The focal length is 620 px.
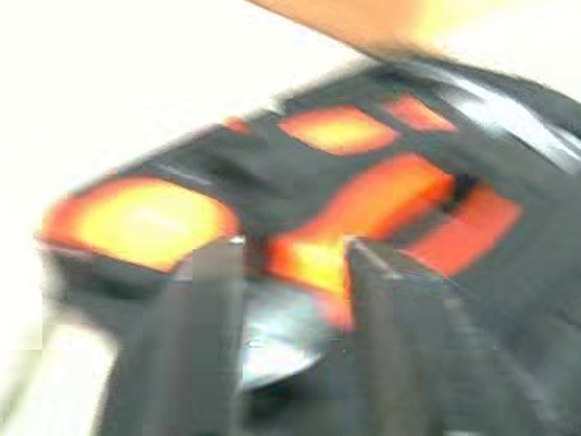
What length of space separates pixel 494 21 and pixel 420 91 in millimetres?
156

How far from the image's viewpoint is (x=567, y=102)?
319mm

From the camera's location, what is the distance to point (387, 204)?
215mm

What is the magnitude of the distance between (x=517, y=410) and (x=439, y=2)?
1.193ft

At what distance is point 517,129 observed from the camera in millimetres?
301

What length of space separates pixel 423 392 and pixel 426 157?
201 millimetres

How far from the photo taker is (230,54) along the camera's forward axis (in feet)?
1.426

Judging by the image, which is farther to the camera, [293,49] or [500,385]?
[293,49]

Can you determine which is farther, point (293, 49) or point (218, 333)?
point (293, 49)

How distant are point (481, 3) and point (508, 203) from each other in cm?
22.1

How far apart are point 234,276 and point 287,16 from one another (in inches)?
17.14

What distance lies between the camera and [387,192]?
224 mm

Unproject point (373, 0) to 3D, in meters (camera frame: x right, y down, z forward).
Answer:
(0.054, -0.143, 0.415)

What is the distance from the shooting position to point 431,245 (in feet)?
0.698

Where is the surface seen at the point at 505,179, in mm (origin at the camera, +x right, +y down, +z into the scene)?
(85, -15, 255)

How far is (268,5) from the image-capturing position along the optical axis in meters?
0.498

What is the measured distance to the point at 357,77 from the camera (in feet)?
1.066

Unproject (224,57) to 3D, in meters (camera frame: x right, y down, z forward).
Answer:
(-0.046, -0.111, 0.430)

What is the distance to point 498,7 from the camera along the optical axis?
1.409 feet
